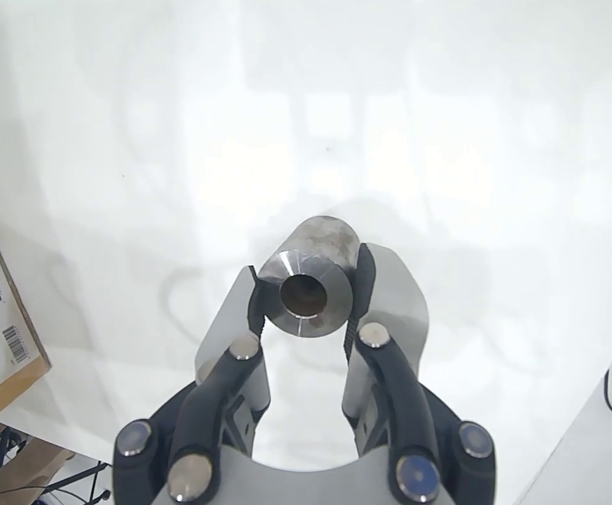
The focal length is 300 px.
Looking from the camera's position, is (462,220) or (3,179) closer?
(462,220)

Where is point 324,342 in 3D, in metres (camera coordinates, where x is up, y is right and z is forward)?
(-0.059, 0.011, 0.189)

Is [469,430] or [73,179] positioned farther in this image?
[73,179]

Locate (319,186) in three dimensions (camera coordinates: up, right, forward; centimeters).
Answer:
(3.0, 0.6, 15.1)

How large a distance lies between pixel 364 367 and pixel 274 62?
0.129 metres

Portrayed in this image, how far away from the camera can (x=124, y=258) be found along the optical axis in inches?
7.93

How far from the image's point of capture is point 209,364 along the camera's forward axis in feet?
0.282

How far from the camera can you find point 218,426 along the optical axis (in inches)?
2.61

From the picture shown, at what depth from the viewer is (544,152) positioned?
0.121m

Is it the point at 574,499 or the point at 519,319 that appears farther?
the point at 574,499

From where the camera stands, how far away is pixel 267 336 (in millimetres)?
198

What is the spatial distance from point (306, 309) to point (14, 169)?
0.216 meters

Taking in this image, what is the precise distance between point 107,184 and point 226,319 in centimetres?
13.7

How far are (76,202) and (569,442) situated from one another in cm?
139.8

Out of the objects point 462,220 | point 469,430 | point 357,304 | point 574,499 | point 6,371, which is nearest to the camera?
point 469,430

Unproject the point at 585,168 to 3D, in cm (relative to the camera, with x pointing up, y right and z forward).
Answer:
(3.5, 11.7, 11.8)

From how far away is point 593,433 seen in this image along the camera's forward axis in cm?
86.3

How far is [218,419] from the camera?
6.8 centimetres

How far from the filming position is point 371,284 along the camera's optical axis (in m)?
0.099

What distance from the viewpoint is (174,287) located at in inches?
7.92

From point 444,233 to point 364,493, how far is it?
0.118 metres

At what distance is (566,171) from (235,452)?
158mm

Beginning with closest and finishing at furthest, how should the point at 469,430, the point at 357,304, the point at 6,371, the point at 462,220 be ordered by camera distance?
the point at 469,430 < the point at 357,304 < the point at 462,220 < the point at 6,371
